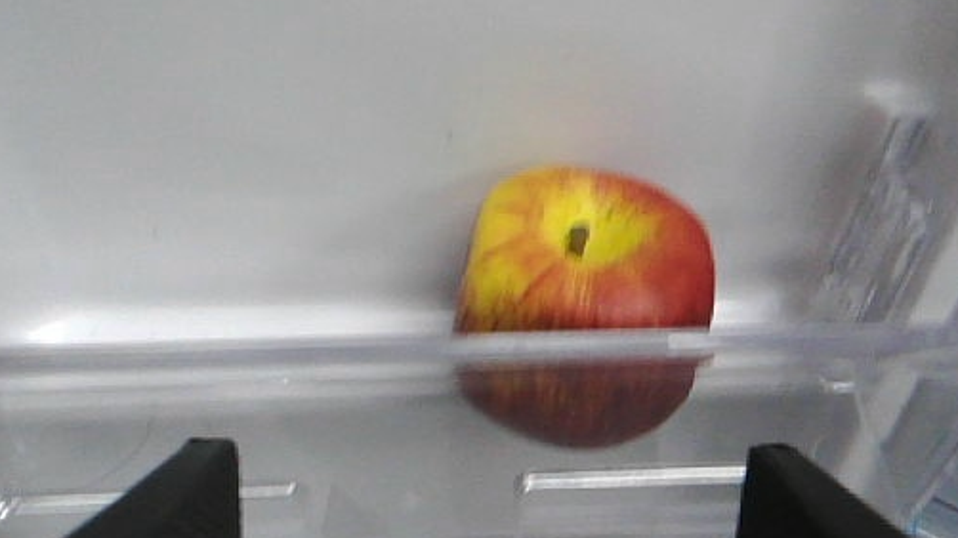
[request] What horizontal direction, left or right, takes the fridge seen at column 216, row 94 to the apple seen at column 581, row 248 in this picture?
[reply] right
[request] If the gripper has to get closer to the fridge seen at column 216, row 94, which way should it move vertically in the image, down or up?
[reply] up
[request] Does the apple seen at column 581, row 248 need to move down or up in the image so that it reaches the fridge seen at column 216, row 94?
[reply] up
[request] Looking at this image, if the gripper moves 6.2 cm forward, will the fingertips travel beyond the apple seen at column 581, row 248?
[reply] No
